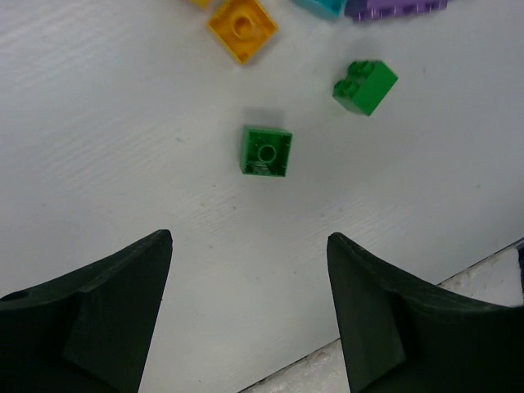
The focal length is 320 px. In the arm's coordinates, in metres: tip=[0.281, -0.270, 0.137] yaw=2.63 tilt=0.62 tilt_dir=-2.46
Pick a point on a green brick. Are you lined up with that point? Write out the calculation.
Green brick: pixel (268, 151)
Going straight down, the gripper lands at: (216, 181)
Error right in the picture ≈ 0.036 m
Error up in the picture ≈ 0.025 m
Picture right, in the arm's axes = (cos(yaw), sin(yaw)) = (cos(2.63), sin(2.63)) = (-0.872, 0.490)
Picture up, in the arm's axes = (-sin(yaw), cos(yaw)) = (-0.490, -0.872)
Move = error right * picture right + error up * picture up = 0.036 * (-0.872, 0.490) + 0.025 * (-0.490, -0.872) = (-0.044, -0.004) m
New position = tip + move = (0.281, -0.270) + (-0.044, -0.004) = (0.237, -0.274) m
Length of the move = sqrt((-0.044)^2 + (-0.004)^2) = 0.044 m
Lined up (within 0.02 m)? 0.044 >= 0.02, so no
